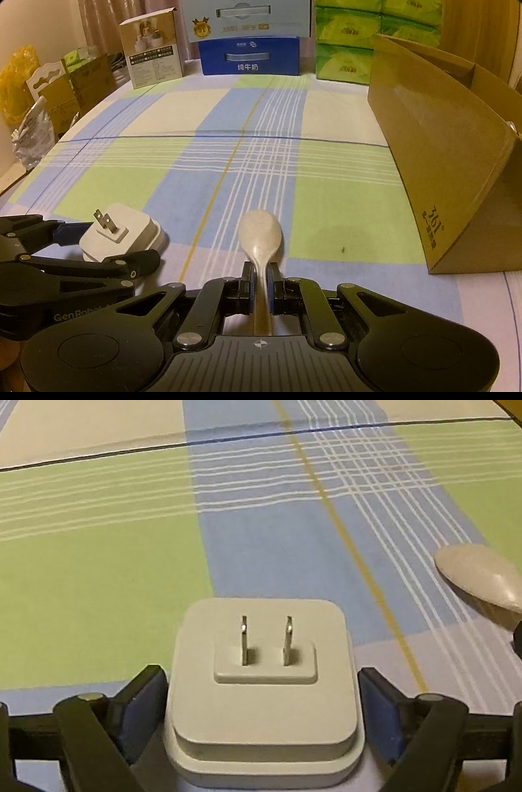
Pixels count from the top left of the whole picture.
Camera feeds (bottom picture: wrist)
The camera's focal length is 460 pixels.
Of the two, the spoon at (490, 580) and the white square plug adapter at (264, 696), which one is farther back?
The spoon sits farther back.
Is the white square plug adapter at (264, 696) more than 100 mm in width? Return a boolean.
false
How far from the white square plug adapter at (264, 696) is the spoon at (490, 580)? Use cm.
It comes to 11.8 cm.
